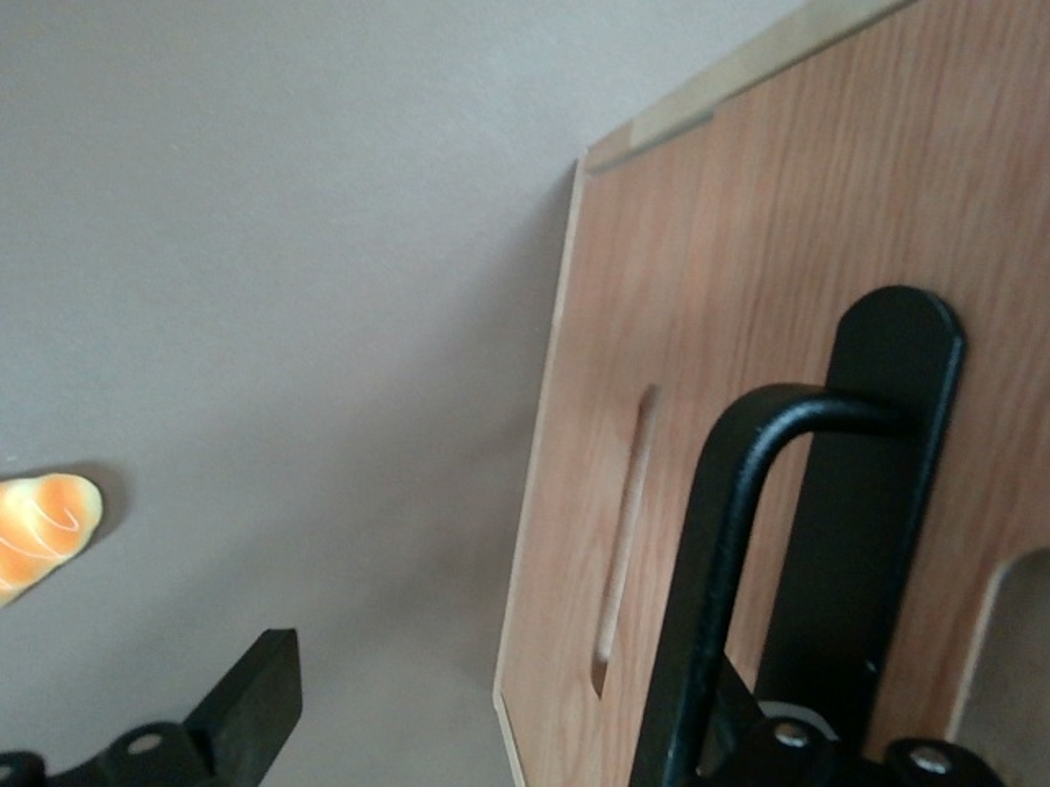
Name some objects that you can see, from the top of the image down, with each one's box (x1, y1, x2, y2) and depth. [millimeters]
- wooden board: [497, 0, 1050, 787], 184 mm
- wooden board: [586, 0, 914, 172], 152 mm
- black door handle: [630, 287, 965, 787], 113 mm
- orange bread toy: [0, 474, 102, 607], 298 mm

